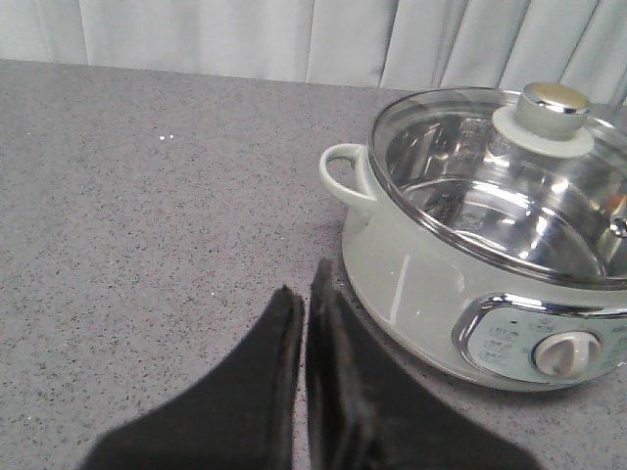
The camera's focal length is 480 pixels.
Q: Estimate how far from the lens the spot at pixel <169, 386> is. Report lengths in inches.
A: I'd estimate 13.5 inches.
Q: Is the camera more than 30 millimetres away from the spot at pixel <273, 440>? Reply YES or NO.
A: YES.
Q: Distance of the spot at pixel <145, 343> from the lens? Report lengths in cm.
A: 36.7 centimetres from the camera.
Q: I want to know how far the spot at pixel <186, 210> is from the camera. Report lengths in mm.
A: The camera is 486 millimetres from the spot at pixel <186, 210>.
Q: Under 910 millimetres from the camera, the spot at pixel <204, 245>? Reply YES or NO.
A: YES.
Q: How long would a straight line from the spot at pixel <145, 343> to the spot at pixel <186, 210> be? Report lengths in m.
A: Approximately 0.156 metres.
